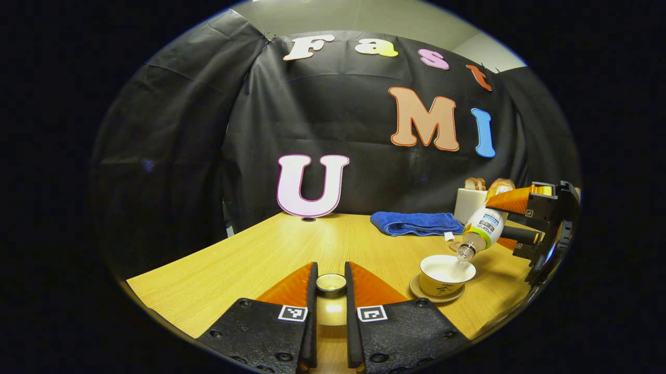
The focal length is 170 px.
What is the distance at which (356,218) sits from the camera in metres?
0.651

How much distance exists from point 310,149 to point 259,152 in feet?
0.755

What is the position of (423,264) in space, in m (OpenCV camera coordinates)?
(0.121, 0.111, 0.177)

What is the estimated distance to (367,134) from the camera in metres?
0.662

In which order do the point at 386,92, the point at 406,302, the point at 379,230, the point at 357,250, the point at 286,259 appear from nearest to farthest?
1. the point at 406,302
2. the point at 286,259
3. the point at 357,250
4. the point at 379,230
5. the point at 386,92

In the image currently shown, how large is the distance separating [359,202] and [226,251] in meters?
0.565

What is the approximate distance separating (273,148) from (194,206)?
1.503 ft

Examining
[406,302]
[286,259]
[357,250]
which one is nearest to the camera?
[406,302]

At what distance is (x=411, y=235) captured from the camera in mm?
447

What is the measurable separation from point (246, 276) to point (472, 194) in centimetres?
71.8

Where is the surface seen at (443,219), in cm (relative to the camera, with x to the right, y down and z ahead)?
(40.7, 12.0, 50.1)

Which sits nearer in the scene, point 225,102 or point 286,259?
point 286,259

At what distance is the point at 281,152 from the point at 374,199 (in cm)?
47.8

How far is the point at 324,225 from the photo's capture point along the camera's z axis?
1.791 ft

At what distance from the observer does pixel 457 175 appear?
1.994 feet

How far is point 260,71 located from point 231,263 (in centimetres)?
98.0

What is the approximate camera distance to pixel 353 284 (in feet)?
0.348

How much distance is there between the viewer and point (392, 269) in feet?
0.830

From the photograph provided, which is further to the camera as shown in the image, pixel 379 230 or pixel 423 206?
pixel 423 206

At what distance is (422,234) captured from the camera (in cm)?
43.5

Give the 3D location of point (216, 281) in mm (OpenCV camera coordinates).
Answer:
(-160, 144, 157)

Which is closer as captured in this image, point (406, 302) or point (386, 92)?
point (406, 302)

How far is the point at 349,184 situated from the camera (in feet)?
2.327
